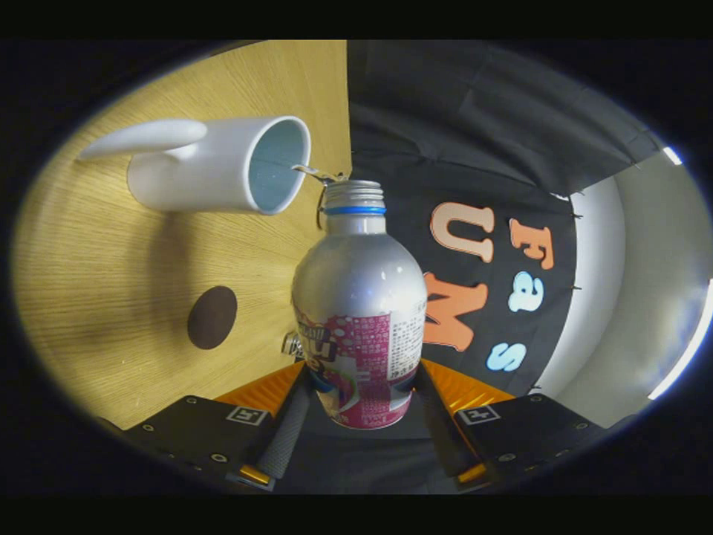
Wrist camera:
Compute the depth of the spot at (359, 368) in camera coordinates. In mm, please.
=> about 99 millimeters
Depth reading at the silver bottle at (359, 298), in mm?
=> about 91 millimeters
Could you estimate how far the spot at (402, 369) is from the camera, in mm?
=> about 107 millimeters
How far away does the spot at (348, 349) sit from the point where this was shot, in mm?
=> about 96 millimeters
